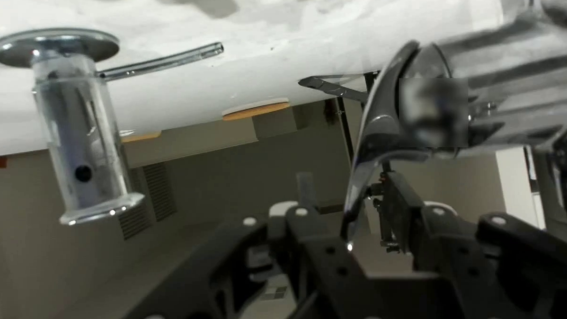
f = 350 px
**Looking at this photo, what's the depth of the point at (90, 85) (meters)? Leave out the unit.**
0.158

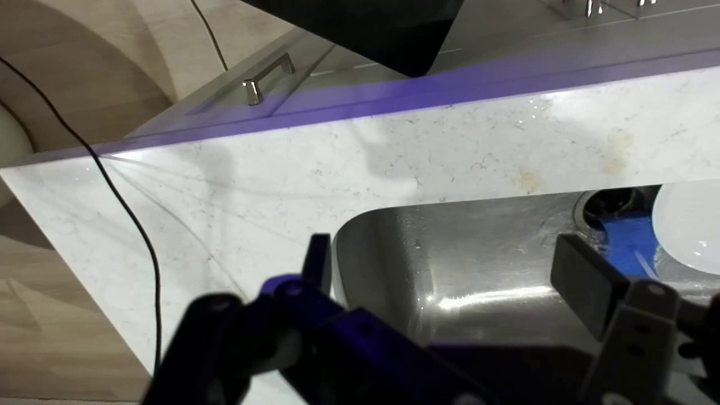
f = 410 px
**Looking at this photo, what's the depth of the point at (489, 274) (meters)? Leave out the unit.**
0.736

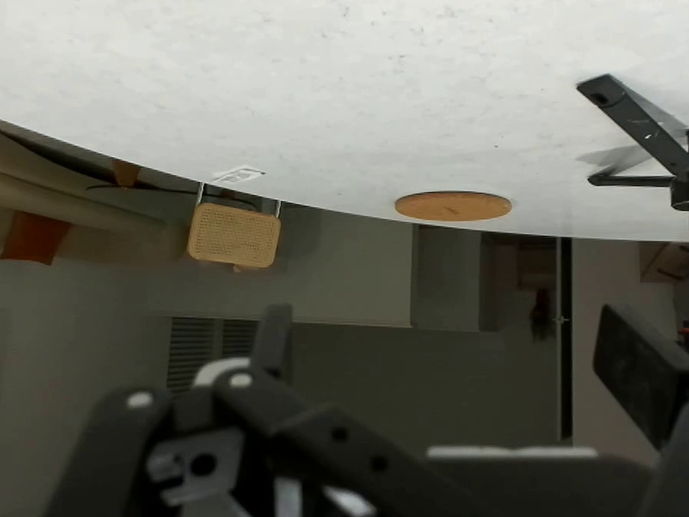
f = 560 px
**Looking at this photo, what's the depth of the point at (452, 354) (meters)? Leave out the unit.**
6.667

